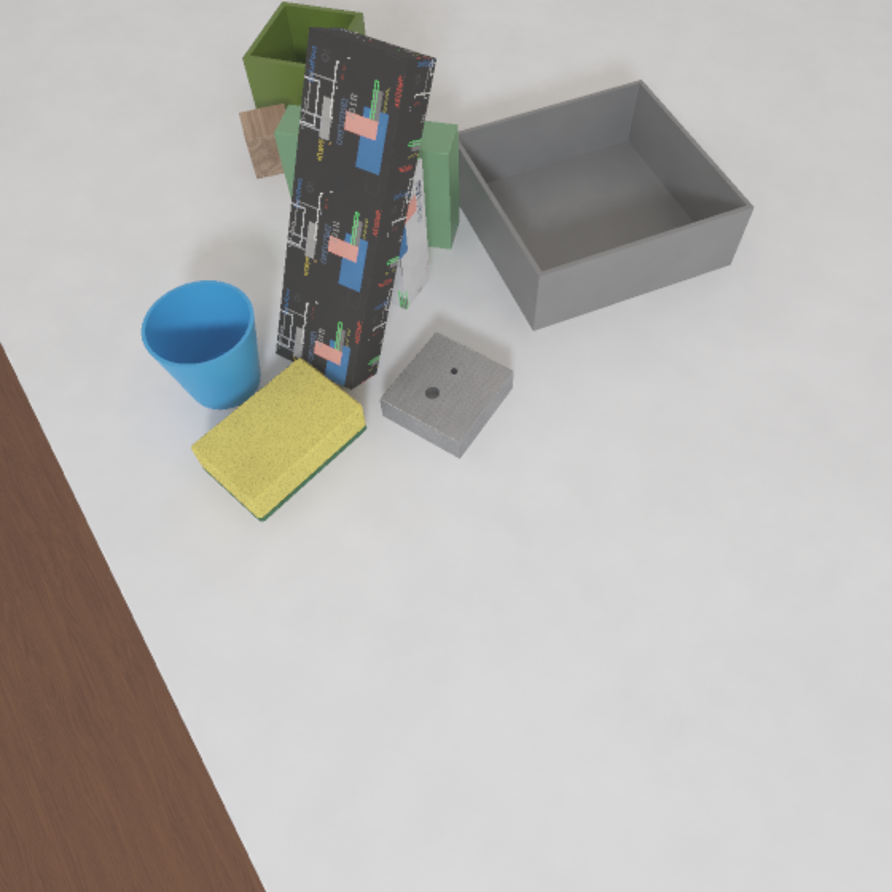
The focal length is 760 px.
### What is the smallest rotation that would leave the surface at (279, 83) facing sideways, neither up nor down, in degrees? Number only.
0

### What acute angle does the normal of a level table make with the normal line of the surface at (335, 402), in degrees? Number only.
0

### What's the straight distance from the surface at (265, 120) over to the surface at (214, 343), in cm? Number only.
25.4

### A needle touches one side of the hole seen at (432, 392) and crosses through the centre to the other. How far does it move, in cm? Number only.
1.2

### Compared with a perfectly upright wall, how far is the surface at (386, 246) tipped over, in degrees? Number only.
0

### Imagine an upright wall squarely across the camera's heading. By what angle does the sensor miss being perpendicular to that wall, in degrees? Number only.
31

